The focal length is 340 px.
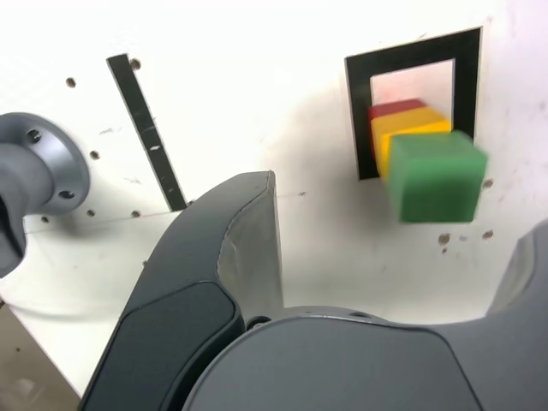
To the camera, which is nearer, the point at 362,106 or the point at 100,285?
the point at 362,106

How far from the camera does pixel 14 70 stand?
28.8 centimetres

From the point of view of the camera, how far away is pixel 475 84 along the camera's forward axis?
25.6 cm

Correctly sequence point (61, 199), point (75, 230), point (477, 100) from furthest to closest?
point (75, 230) > point (61, 199) > point (477, 100)

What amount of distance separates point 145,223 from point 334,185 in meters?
0.200

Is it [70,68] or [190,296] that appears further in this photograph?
[70,68]

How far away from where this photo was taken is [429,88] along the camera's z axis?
0.262 m

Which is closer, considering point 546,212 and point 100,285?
point 546,212

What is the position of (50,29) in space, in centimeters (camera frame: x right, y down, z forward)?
(-17.9, -14.3, 26.9)

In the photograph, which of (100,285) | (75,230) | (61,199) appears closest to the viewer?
(61,199)

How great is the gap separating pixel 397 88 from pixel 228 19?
0.142m

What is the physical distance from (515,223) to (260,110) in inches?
10.15

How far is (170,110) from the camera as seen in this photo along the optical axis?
29.2 centimetres

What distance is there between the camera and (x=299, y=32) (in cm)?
25.2

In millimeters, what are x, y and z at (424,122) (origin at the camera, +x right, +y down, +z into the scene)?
(95, -52, 207)

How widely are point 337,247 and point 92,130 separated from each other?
26.3 cm

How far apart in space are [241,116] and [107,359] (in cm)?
24.9

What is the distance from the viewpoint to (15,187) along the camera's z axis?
27.8cm

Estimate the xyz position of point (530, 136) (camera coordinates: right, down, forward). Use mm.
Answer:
(212, -57, 271)

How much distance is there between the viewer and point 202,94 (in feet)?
0.925

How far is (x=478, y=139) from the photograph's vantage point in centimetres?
27.7

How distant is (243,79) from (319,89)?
0.206 ft

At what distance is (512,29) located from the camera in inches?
9.33
